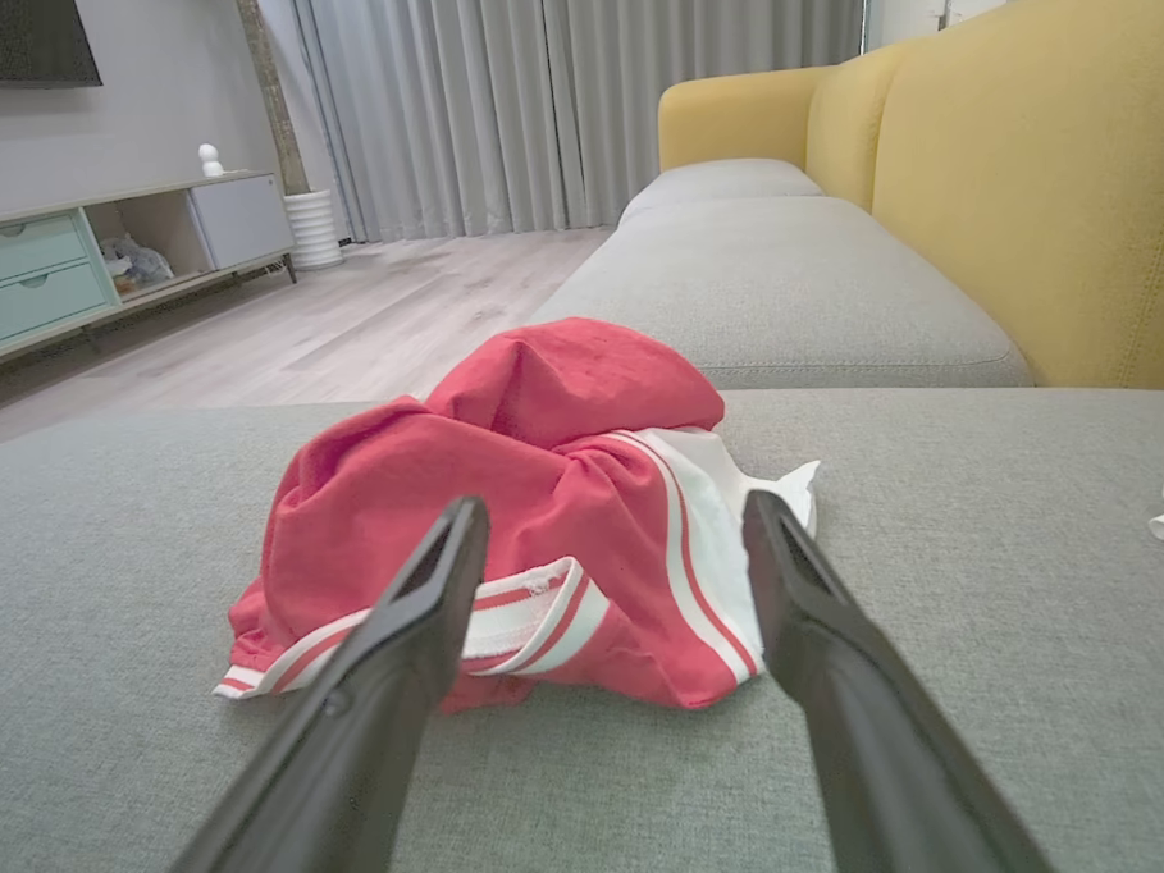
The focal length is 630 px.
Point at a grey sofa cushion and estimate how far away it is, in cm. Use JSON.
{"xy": [767, 282], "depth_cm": 75.1}
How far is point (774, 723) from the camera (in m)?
0.206
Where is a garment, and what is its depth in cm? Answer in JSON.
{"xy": [562, 423], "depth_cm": 23.7}
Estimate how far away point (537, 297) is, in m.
2.283
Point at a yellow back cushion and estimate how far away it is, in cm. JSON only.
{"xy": [1149, 164], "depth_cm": 48.2}
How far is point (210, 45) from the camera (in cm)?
281.7
